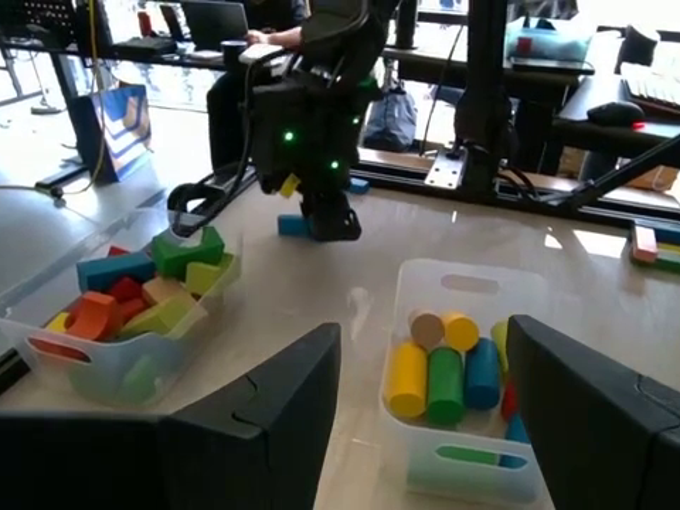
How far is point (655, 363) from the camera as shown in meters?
0.438

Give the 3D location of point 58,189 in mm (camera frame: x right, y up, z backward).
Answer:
(-1616, 379, -2719)

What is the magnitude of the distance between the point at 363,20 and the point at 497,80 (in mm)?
274

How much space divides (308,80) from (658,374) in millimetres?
443

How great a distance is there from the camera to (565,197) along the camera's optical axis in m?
0.693

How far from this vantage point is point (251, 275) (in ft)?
1.804

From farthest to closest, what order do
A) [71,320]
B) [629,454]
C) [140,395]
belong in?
[71,320] > [140,395] > [629,454]

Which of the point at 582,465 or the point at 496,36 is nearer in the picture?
the point at 582,465

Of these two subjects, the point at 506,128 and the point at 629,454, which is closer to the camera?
the point at 629,454

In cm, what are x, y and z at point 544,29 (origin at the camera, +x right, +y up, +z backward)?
(47.4, 52.3, -103.6)

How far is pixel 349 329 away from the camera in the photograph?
47.5 cm

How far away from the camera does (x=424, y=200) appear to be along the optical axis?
0.733 metres

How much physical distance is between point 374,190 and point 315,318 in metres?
0.331

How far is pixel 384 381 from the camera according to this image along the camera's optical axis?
39.1cm

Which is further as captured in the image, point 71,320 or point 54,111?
point 54,111

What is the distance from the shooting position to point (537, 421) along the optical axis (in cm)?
8.6

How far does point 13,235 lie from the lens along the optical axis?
232.6cm

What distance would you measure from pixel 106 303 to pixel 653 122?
1048 millimetres

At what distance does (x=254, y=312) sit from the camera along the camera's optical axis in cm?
49.5

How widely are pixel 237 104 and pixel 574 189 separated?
2.159m

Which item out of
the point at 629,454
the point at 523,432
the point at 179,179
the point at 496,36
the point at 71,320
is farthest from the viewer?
the point at 179,179

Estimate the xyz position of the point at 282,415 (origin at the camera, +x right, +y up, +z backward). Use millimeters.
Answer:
(-8, -22, -62)

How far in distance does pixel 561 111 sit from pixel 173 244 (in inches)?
33.97
